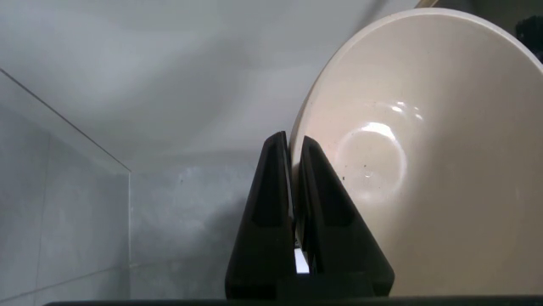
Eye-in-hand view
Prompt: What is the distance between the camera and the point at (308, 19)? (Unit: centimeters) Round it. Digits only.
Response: 25

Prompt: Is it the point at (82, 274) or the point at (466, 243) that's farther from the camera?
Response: point at (82, 274)

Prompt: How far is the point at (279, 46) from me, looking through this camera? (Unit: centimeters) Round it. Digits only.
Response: 28

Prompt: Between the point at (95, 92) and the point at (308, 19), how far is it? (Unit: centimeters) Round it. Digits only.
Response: 24

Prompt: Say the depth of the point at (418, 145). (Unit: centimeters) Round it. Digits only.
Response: 17

